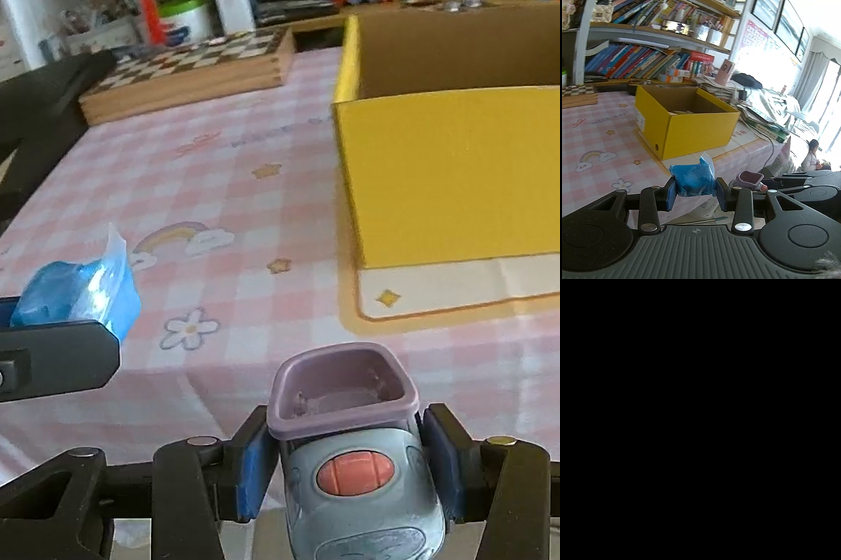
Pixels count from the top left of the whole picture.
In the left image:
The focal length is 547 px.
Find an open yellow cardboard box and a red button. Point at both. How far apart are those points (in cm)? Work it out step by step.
Open yellow cardboard box: pixel (525, 162), depth ≈ 29.5 cm
Red button: pixel (354, 464), depth ≈ 10.8 cm
Offset across the image ≈ 14.6 cm
Depth offset = 29.5 − 10.8 = 18.7 cm
Distance = √(offset across the image² + depth offset²) = √(14.6² + 18.7²) = 23.7 cm
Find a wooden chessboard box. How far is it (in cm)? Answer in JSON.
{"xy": [198, 71], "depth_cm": 62.8}
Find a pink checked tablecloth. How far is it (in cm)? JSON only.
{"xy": [219, 198], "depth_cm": 45.7}
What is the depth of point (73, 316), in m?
0.138
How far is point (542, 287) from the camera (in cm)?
31.9
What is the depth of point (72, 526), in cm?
6.2
